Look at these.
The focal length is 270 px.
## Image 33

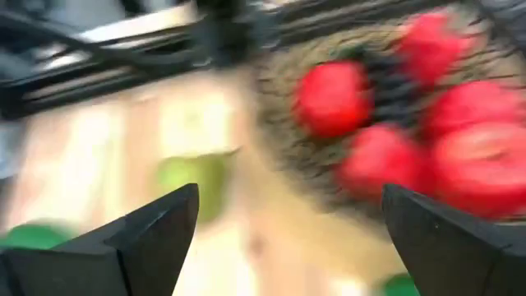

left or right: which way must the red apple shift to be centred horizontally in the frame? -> left
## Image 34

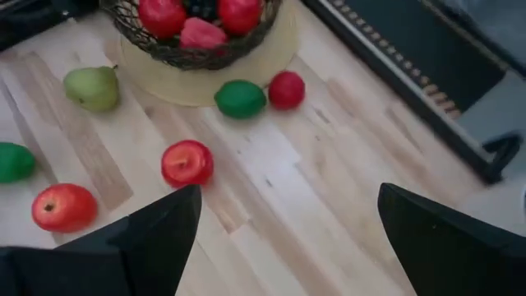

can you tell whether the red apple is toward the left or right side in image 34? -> left
